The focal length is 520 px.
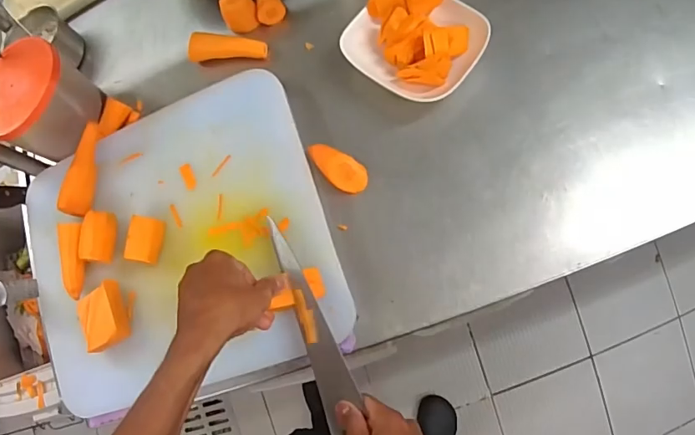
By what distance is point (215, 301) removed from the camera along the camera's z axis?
41.4 cm

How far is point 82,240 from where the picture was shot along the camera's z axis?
554 mm

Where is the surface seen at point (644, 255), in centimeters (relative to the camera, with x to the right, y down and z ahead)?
(83.0, 8.3, 126.2)

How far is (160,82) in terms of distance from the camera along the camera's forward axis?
67.9 cm

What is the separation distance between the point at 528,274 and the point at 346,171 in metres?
0.233

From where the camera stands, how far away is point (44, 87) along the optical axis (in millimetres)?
524

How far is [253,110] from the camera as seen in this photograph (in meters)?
0.590

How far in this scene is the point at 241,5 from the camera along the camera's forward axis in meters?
0.620

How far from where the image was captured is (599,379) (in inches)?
48.97

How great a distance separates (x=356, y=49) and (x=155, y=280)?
361 millimetres

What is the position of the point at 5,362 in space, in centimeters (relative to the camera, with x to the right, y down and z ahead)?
(-73.0, 29.3, 89.1)

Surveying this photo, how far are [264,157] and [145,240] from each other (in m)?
0.164

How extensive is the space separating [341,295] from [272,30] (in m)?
0.382

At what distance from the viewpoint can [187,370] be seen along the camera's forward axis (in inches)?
14.72

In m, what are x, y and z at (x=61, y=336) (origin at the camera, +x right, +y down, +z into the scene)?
(-0.359, 0.143, 0.561)

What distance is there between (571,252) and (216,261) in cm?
38.0

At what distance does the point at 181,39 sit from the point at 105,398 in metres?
0.484

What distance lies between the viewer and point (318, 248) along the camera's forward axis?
545mm
